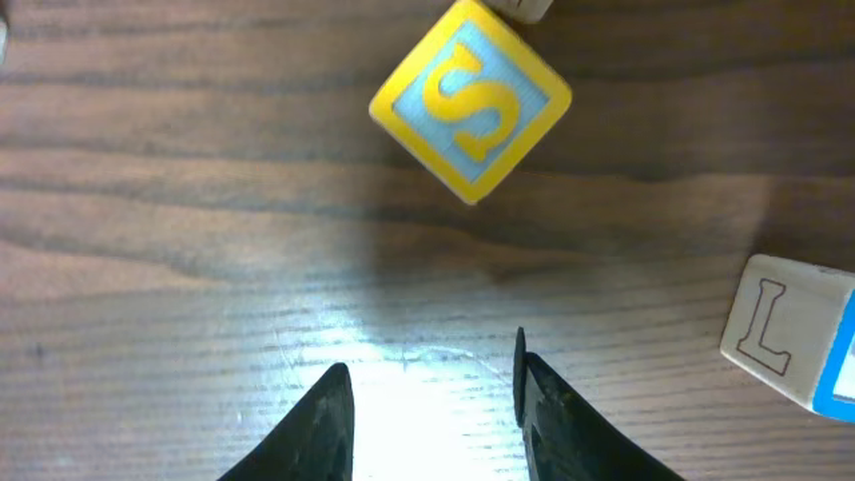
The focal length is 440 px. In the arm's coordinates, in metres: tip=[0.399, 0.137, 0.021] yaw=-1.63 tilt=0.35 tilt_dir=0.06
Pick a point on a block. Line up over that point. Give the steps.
Block: pixel (470, 100)
Going straight down, the gripper lands at: (428, 350)
Gap right in the image ≈ 0.009 m
Gap up in the image ≈ 0.064 m
Image right, in the arm's axes = (cos(yaw), sin(yaw)) = (cos(-1.63), sin(-1.63)) = (-0.059, -0.998)
Image up, in the arm's axes = (-sin(yaw), cos(yaw)) = (0.998, -0.059)
Move = gap right × image right + gap up × image up = 0.009 × (-0.059, -0.998) + 0.064 × (0.998, -0.059) = (0.063, -0.013) m
New position = tip + move = (0.399, 0.137) + (0.063, -0.013) = (0.462, 0.124) m
Distance to move = √(0.063² + (-0.013)²) = 0.064 m
Lined up already (within 0.02 m)? 0.064 ≥ 0.02, so no
